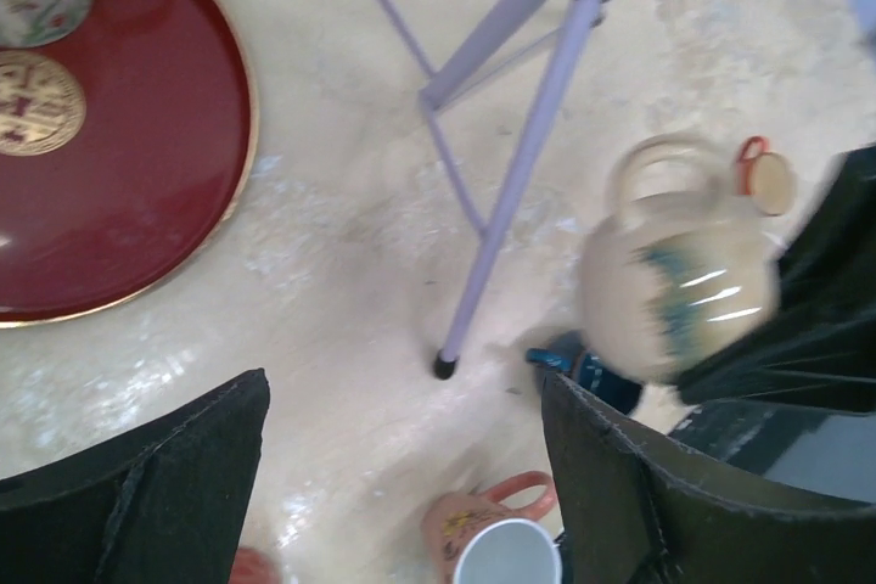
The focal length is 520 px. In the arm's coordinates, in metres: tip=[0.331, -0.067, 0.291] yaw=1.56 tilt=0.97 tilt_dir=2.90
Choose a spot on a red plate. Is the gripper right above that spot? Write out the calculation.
Red plate: pixel (54, 230)
Going straight down, the gripper lands at: (307, 356)
Offset right in the picture ≈ -0.173 m
Offset up in the picture ≈ 0.085 m
Picture right, in the arm's axes = (cos(yaw), sin(yaw)) = (cos(1.56), sin(1.56)) = (0.011, 1.000)
Picture up, in the arm's axes = (-sin(yaw), cos(yaw)) = (-1.000, 0.011)
Move = offset right * picture right + offset up * picture up = -0.173 * (0.011, 1.000) + 0.085 * (-1.000, 0.011) = (-0.087, -0.172) m
Goal = tip + move = (0.331, -0.067) + (-0.087, -0.172) = (0.244, -0.239) m
Length of the move = sqrt((-0.087)^2 + (-0.172)^2) = 0.193 m
Lined up (within 0.02 m)? 0.193 >= 0.02, so no
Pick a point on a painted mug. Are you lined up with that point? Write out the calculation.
Painted mug: pixel (39, 27)
Going straight down, the gripper lands at: (307, 356)
Offset right in the picture ≈ -0.182 m
Offset up in the picture ≈ 0.216 m
Picture right, in the arm's axes = (cos(yaw), sin(yaw)) = (cos(1.56), sin(1.56)) = (0.011, 1.000)
Picture up, in the arm's axes = (-sin(yaw), cos(yaw)) = (-1.000, 0.011)
Move = offset right * picture right + offset up * picture up = -0.182 * (0.011, 1.000) + 0.216 * (-1.000, 0.011) = (-0.218, -0.180) m
Goal = tip + move = (0.331, -0.067) + (-0.218, -0.180) = (0.113, -0.247) m
Length of the move = sqrt((-0.218)^2 + (-0.180)^2) = 0.283 m
Lined up (within 0.02 m)? 0.283 >= 0.02, so no
